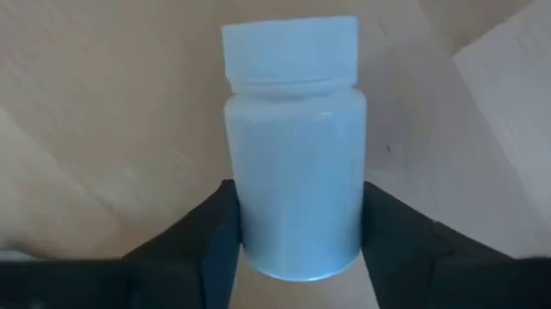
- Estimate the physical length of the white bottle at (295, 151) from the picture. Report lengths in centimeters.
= 7.1
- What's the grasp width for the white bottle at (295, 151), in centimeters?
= 3.8
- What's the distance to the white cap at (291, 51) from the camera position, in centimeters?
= 7.4
